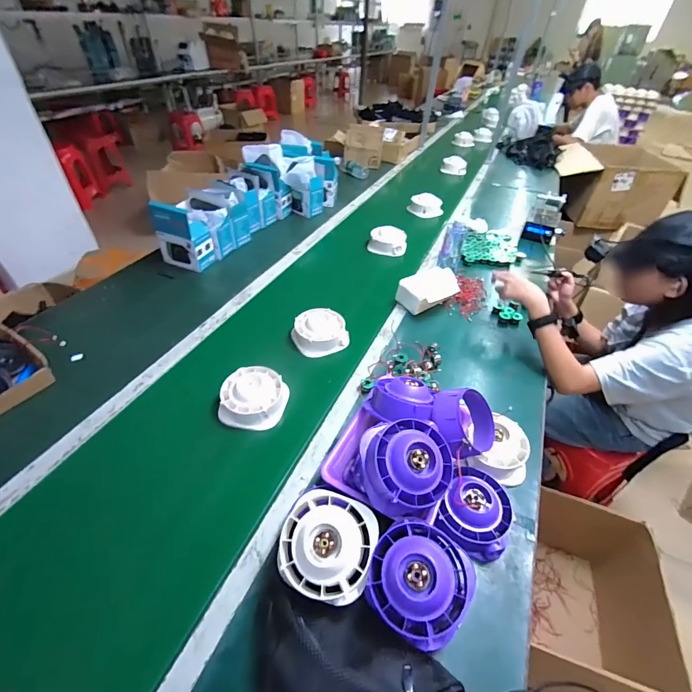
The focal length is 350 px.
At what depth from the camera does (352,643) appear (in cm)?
45.4

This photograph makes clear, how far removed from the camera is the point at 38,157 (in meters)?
1.67

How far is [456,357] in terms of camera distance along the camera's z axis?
3.321 feet

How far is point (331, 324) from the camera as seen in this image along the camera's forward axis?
90.0 cm

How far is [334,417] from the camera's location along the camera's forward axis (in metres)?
0.76

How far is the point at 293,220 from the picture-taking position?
1.43 m

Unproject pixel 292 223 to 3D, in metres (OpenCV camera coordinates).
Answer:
(-0.216, -0.494, 1.428)

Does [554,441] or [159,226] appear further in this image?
[554,441]

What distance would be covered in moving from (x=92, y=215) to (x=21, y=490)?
223.5cm

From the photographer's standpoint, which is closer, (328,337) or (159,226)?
(328,337)

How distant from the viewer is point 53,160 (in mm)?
1727

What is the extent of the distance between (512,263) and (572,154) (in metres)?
1.39

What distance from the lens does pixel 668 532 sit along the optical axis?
51.78 inches

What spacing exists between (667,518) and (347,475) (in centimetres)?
143.8

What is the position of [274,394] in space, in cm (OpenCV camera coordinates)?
(-15.1, 10.3, 75.4)

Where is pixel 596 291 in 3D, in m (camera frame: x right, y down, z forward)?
(0.898, -0.194, 1.271)

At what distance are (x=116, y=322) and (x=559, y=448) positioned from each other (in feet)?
4.42

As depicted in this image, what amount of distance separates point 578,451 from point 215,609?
102.6 cm

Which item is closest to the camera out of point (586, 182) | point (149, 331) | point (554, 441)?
point (149, 331)

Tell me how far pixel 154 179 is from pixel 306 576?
7.212 feet

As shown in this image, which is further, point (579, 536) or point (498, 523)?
point (579, 536)

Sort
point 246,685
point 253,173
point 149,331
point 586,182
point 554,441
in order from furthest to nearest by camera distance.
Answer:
point 586,182 → point 253,173 → point 554,441 → point 149,331 → point 246,685

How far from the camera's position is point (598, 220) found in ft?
6.78
